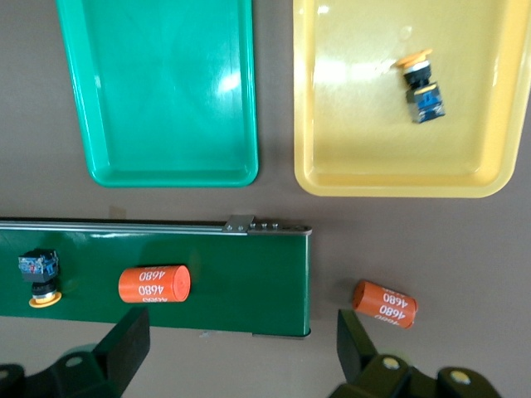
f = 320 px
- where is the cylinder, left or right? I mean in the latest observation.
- left
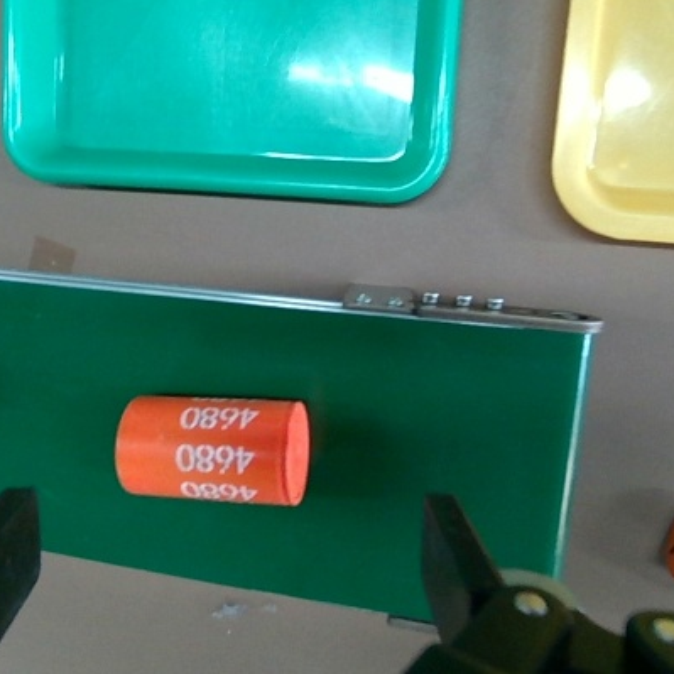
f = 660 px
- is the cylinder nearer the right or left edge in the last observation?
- left
